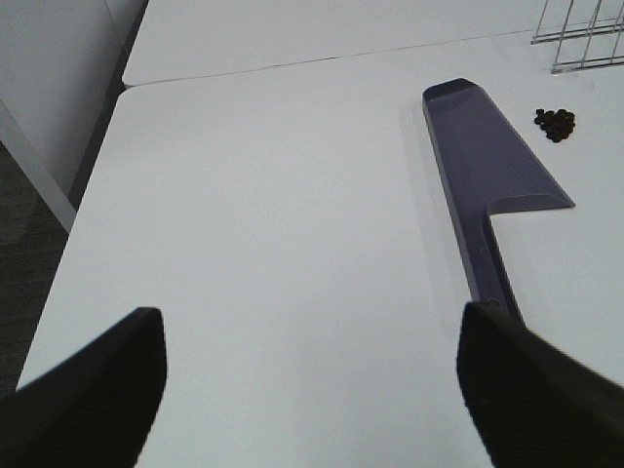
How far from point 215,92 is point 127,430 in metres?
0.602

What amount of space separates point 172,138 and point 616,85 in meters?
0.538

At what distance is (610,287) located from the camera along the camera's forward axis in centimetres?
39.7

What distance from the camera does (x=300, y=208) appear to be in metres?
0.495

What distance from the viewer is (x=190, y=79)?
684mm

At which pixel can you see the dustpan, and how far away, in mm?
(487, 166), 507 mm

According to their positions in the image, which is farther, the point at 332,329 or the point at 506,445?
the point at 332,329

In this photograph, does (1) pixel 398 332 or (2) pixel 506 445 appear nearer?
(2) pixel 506 445

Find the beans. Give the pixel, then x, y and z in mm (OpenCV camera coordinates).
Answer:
(555,123), at (272, -99, 540)

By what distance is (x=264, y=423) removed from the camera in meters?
0.354

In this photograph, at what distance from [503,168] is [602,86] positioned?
7.62 inches

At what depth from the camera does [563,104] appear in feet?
1.842

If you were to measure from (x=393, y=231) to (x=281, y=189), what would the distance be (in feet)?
0.431

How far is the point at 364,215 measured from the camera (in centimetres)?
47.8

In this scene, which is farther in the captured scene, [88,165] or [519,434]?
[88,165]

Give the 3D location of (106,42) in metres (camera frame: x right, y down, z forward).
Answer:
(-0.327, -0.274, 0.781)

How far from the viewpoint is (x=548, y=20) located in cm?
68.7

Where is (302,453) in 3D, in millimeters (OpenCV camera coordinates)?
(-5, 167, 336)

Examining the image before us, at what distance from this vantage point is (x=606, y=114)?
54.1 centimetres
